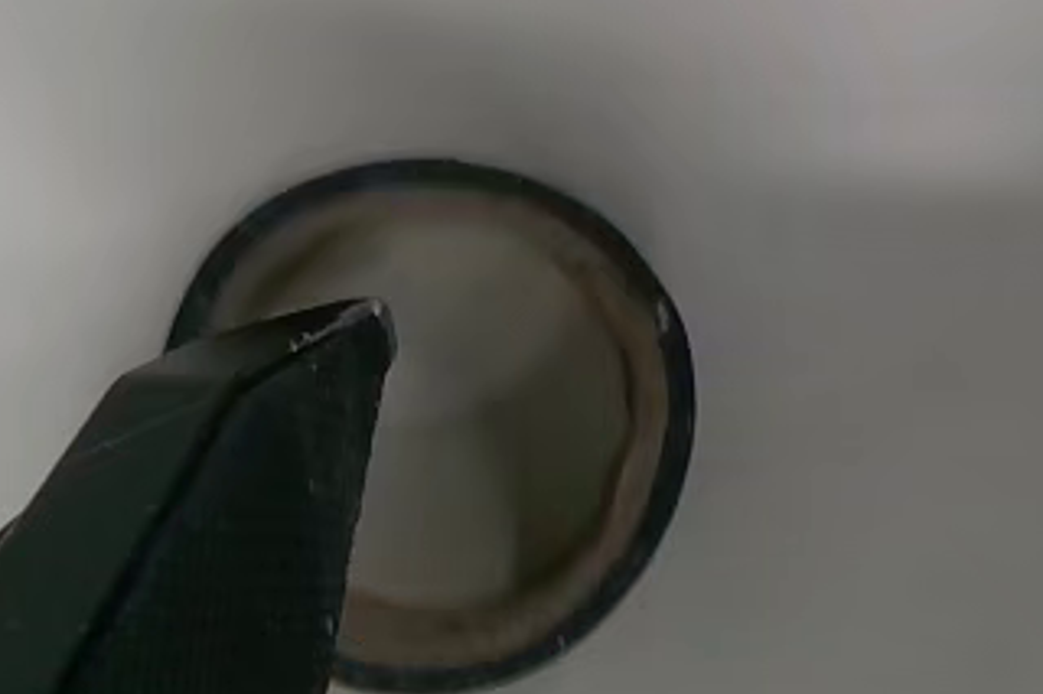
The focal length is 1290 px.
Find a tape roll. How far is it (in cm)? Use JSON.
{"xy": [542, 389], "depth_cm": 10.8}
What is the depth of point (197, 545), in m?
0.066
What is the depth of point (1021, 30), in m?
0.118
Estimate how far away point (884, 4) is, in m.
0.116
